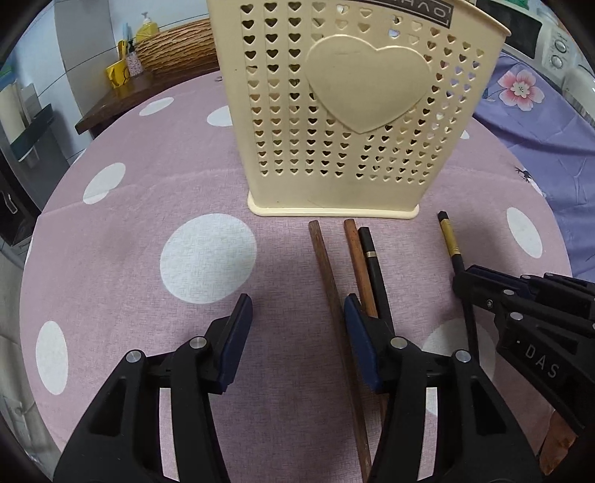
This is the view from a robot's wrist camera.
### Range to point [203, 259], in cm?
Roughly 14.2 centimeters.

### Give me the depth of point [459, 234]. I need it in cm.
Roughly 15.4 centimeters.

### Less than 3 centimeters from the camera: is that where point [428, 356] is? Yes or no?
No.

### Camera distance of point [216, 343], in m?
Roughly 0.079 meters.

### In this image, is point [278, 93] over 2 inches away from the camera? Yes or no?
Yes.

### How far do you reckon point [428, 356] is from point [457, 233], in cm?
Roughly 12.8 centimeters.

